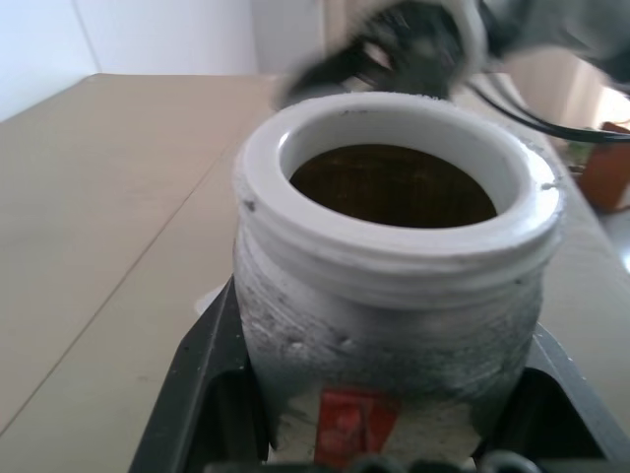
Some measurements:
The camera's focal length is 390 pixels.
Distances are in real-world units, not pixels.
Measured point to point, the spot at pixel (340,457) and the spot at pixel (289,267) are 1.3 inches apart.
Measured point to point, the spot at pixel (597,251) and the spot at pixel (132,215) are 17.1 inches apart.
Measured point to point, the spot at pixel (214,340) and the spot at pixel (108,280) are 12.0 inches apart.
The camera is separated from the spot at pixel (132,215) by 15.6 inches.
For the spot at pixel (250,378) versus the spot at pixel (108,280), closer to the camera is the spot at pixel (250,378).
Seen from the camera, the spot at pixel (289,267) lies at a depth of 2.0 inches.
